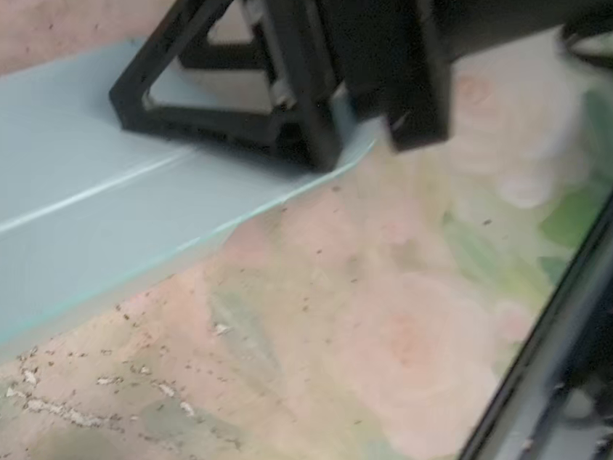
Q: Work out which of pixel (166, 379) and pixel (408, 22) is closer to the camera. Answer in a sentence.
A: Comparing pixel (166, 379) with pixel (408, 22), the nearer to the camera is pixel (408, 22).
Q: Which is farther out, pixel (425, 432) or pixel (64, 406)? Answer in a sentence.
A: In terms of distance to the camera, between pixel (425, 432) and pixel (64, 406) the larger belongs to pixel (425, 432).
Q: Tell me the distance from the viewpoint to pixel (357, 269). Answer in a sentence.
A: Looking through the camera, pixel (357, 269) is about 29.0 centimetres away.
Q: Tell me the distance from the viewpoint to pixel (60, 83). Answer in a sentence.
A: By my estimate, pixel (60, 83) is 18.7 centimetres from the camera.
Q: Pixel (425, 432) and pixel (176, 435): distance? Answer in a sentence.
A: A string stretched from pixel (425, 432) to pixel (176, 435) would measure 12.6 centimetres.
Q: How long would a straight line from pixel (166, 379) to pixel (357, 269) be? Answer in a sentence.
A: A straight line from pixel (166, 379) to pixel (357, 269) would be 12.4 centimetres long.
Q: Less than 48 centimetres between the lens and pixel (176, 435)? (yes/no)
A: yes
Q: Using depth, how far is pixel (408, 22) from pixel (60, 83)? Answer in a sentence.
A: distance from pixel (408, 22) to pixel (60, 83) is roughly 13.5 centimetres
